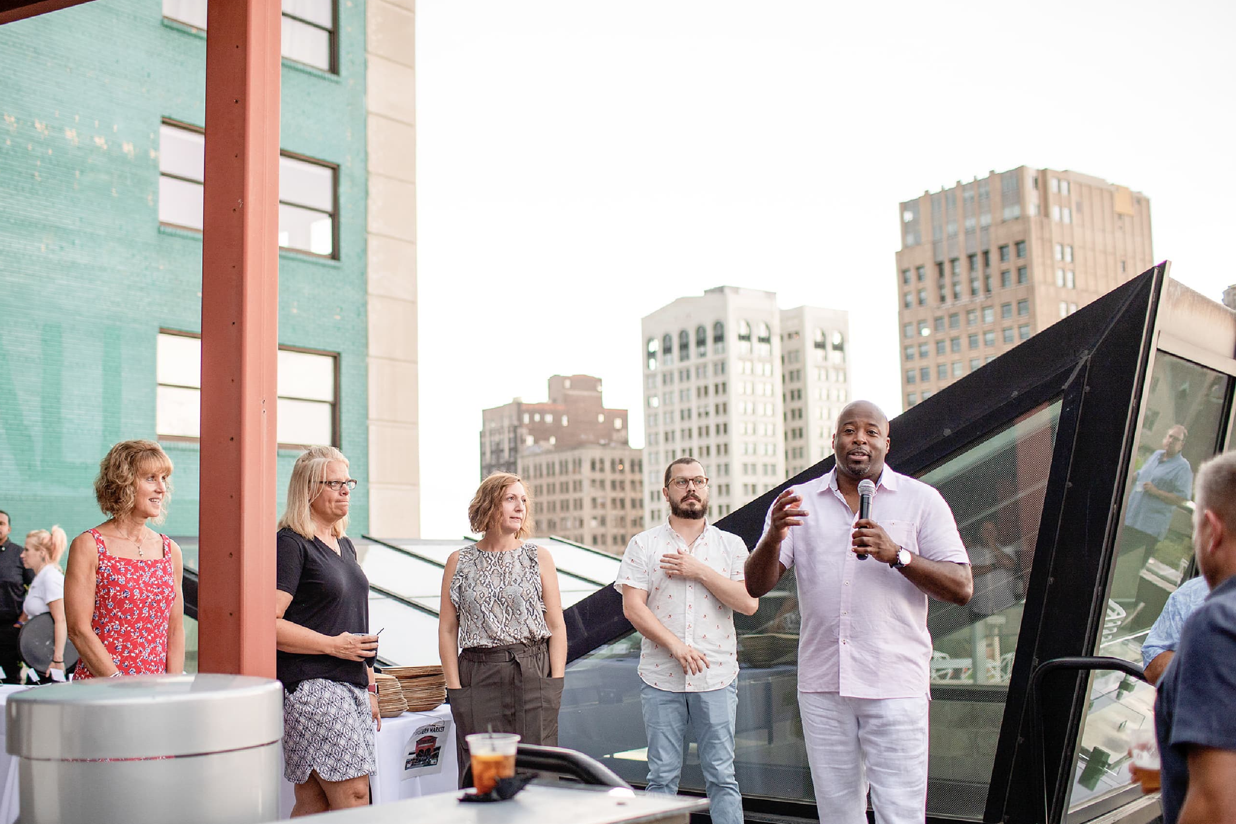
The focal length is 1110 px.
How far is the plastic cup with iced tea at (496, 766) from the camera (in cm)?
235.7
